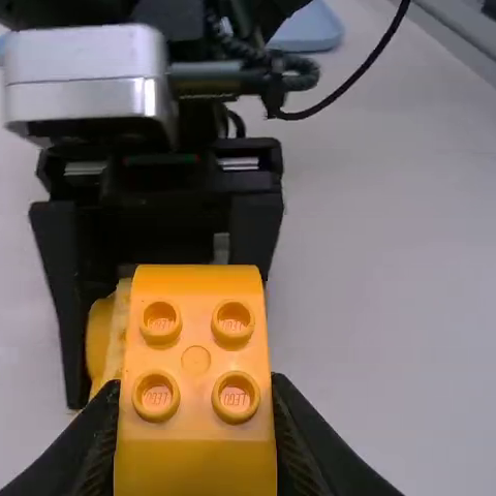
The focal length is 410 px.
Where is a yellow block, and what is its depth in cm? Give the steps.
Position in the image: (195, 421)
Endpoints: (122, 380), (270, 380)
Span in pixels = 270 - 122 = 148 px
Actual span ≈ 3.1 cm
Depth = focal length × actual span / span in pixels = 410 × 3.1 / 148 = 8.6 cm
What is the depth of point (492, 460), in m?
0.146
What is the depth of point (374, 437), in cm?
15.3
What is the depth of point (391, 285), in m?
0.204
